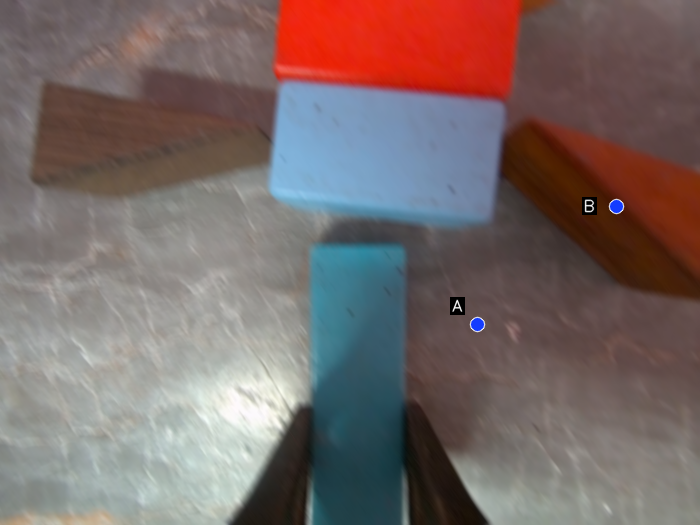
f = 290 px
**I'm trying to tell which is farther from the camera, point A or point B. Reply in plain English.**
Point A is the farther one.

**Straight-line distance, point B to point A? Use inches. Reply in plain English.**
Roughly 2.0 inches.

